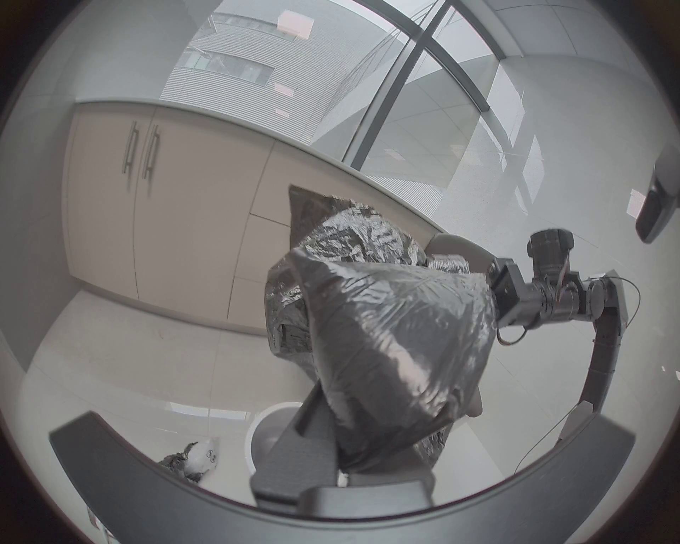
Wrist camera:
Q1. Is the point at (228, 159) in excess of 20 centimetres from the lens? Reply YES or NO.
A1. YES

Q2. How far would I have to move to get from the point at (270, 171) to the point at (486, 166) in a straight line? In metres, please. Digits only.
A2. 1.464

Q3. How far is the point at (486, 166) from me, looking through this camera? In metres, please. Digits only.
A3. 0.990

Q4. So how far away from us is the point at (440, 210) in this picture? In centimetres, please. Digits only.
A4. 124.3

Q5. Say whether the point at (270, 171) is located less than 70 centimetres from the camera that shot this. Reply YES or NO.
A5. YES

